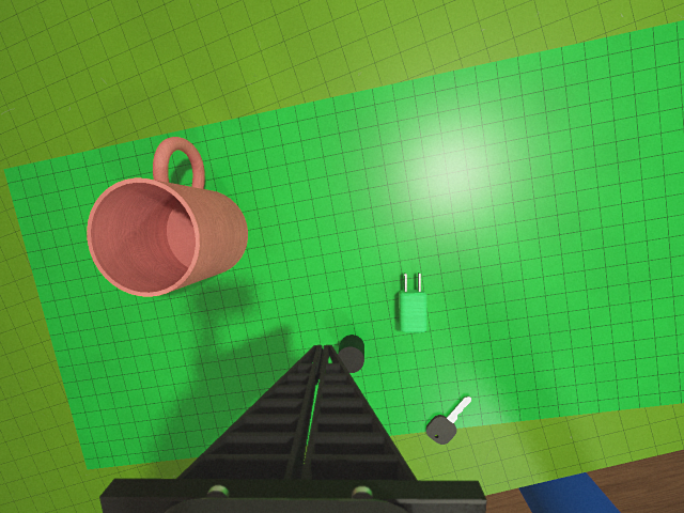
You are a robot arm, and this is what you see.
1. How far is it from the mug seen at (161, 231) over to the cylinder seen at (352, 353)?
8.4 inches
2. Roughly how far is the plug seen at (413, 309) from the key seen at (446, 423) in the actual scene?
4.9 inches
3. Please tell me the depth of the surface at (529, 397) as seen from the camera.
12.2 inches
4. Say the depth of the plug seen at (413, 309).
11.5 inches
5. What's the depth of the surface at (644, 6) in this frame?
10.4 inches
